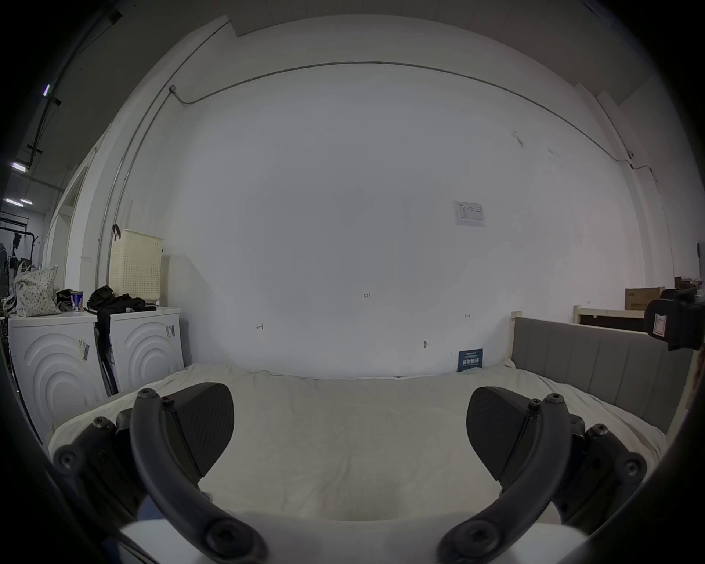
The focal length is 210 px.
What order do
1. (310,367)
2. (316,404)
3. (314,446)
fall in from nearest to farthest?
1. (314,446)
2. (316,404)
3. (310,367)

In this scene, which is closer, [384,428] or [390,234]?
[384,428]

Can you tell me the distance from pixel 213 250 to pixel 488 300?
182.7 cm

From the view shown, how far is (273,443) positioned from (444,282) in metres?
1.129

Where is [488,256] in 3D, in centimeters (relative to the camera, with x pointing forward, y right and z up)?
(113.9, 86.1, 17.2)

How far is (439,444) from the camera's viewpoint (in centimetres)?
47.1

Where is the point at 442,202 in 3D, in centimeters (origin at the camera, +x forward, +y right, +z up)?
(116.5, 55.9, 50.7)

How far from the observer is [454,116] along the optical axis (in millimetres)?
1186

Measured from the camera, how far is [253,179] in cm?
122.0

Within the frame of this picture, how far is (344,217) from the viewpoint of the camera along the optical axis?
1.182m

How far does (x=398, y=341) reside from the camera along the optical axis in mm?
1136

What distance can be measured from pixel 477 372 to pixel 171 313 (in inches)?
75.09

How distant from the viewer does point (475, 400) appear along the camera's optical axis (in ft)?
0.259

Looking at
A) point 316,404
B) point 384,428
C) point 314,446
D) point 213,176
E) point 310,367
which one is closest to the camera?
point 314,446

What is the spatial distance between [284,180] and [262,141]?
0.449 m

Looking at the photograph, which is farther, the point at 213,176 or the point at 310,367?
the point at 213,176

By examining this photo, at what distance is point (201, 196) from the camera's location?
1.240 m

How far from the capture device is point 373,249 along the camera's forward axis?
1168 mm

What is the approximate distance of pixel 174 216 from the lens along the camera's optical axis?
49.24 inches

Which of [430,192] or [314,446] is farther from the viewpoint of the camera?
[430,192]

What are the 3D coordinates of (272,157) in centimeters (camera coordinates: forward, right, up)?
(122.1, -56.1, 88.0)

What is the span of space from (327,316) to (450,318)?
71.6 cm

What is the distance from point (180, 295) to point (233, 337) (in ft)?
1.882
